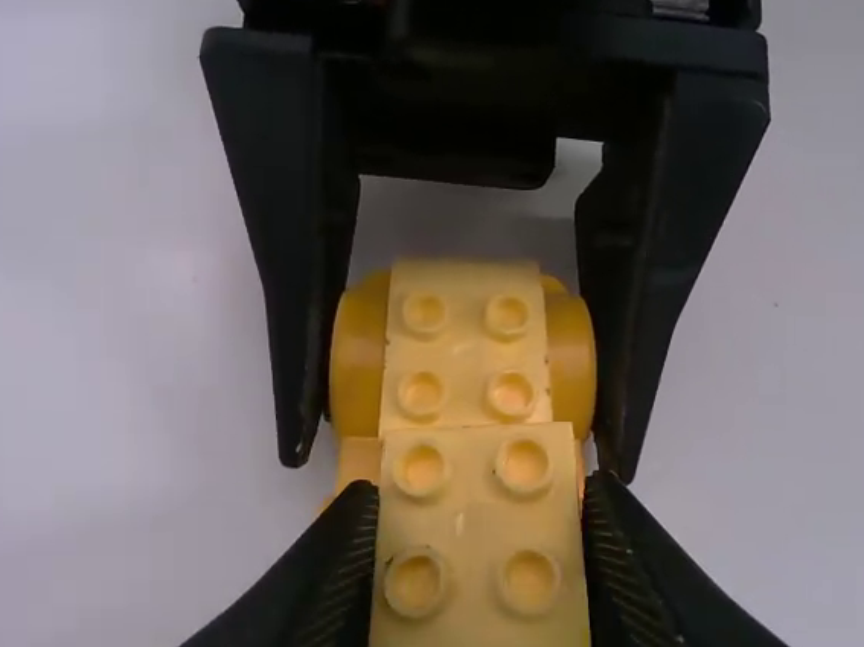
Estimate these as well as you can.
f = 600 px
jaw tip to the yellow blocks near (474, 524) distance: 0.4 centimeters
